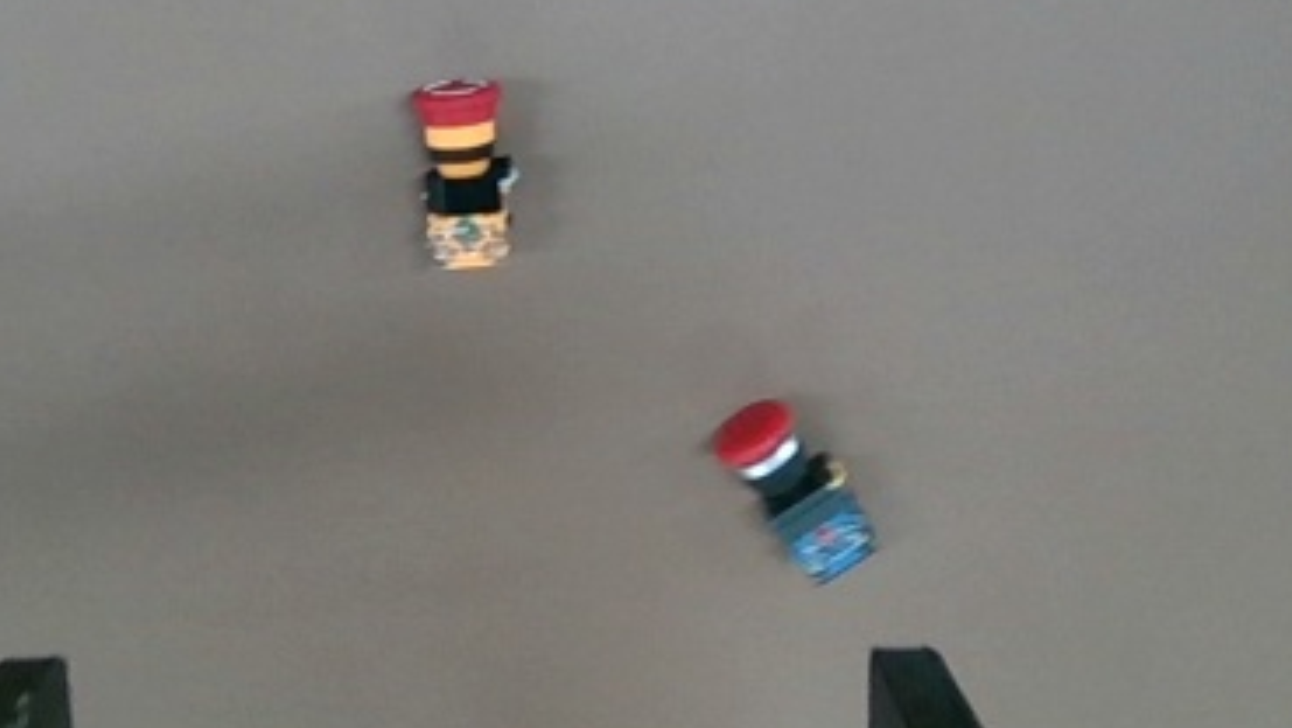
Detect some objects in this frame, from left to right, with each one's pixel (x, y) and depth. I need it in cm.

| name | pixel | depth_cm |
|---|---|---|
| toy figure | [467, 183] | 57.3 |
| toy figure | [807, 498] | 59.3 |

